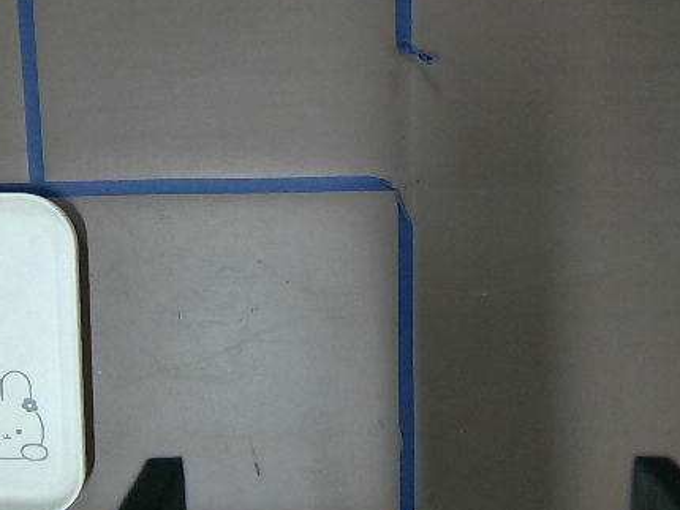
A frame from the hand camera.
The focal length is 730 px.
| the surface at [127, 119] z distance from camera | 472 millimeters |
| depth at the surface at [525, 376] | 492 millimeters |
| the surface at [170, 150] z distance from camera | 474 millimeters |
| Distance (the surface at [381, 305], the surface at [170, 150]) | 171 millimeters |
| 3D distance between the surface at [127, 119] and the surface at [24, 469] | 250 millimeters |
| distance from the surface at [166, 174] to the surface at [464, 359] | 230 millimeters |
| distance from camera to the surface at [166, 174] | 477 millimeters |
